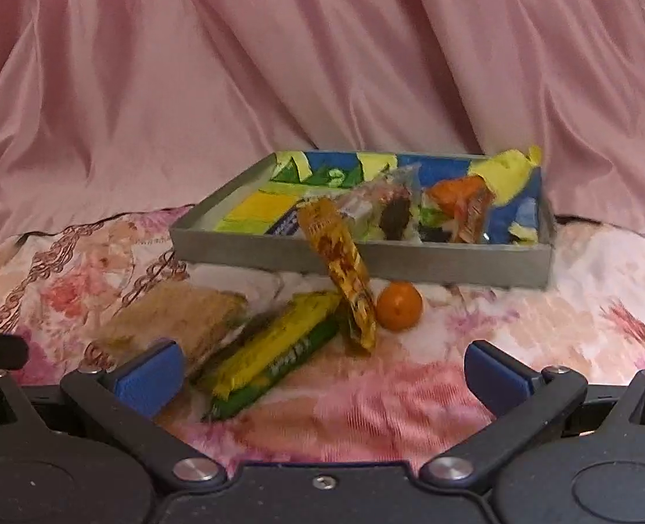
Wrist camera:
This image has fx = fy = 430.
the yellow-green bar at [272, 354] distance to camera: 27.3 cm
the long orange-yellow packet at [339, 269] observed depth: 29.0 cm
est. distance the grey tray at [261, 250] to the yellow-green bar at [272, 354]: 13.5 cm
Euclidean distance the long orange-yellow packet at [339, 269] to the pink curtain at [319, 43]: 37.0 cm
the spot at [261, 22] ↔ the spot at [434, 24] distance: 22.1 cm
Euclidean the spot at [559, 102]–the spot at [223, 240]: 43.7 cm
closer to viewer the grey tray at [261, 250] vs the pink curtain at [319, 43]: The grey tray
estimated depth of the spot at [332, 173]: 57.7 cm
